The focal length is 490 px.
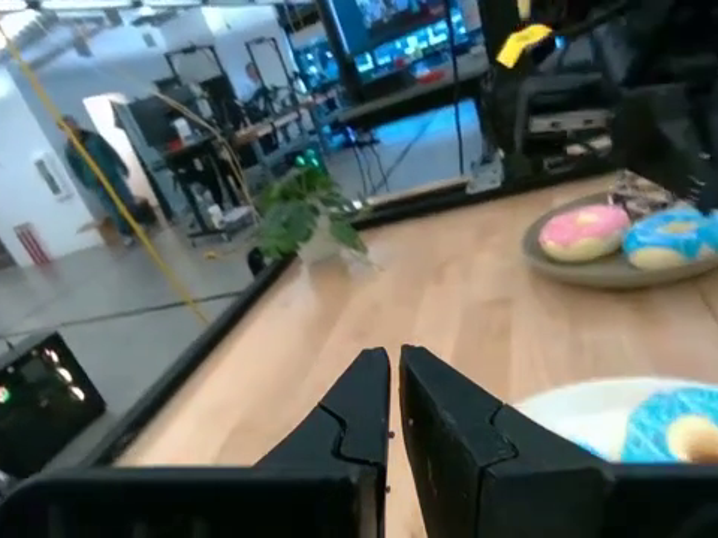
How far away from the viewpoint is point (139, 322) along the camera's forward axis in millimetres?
3323

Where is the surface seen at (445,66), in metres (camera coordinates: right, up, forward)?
(0.213, 0.505, 1.215)

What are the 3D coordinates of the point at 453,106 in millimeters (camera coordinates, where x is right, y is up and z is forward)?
(221, 379, 1141)

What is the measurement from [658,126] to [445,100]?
36.07 inches

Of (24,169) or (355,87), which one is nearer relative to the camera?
(355,87)

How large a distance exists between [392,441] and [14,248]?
5.973 m

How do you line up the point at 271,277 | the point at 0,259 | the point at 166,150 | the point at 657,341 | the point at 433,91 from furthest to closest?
the point at 0,259
the point at 166,150
the point at 433,91
the point at 271,277
the point at 657,341

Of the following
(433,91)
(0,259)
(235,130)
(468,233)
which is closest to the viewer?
(468,233)

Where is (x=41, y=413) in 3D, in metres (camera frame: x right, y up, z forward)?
(-1.450, -0.658, 2.136)

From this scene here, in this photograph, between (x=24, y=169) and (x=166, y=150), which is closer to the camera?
(x=166, y=150)

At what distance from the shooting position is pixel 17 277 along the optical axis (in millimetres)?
5012

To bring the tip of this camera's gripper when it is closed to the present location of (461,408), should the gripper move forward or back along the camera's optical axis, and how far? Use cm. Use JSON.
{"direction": "back", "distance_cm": 3.5}

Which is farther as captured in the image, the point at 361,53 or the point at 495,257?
the point at 361,53

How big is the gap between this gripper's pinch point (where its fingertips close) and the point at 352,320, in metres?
0.427

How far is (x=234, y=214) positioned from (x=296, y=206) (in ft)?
12.766

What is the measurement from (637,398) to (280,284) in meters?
0.508

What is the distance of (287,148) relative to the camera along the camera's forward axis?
4.793 metres

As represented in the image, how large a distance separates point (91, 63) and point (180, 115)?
4.694 ft

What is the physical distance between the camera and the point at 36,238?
16.774ft

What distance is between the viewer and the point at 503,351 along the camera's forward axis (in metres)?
0.397

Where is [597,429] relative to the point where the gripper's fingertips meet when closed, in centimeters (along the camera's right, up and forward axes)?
(13.2, -7.3, 17.3)

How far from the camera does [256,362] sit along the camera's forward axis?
0.524m

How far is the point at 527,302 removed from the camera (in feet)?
1.474

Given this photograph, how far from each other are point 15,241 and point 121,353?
10.310 feet

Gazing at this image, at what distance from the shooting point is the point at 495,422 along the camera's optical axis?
6.9 cm

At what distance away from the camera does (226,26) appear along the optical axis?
4.768 m

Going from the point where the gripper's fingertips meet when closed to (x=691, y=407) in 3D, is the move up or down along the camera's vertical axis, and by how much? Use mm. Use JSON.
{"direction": "down", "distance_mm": 49}
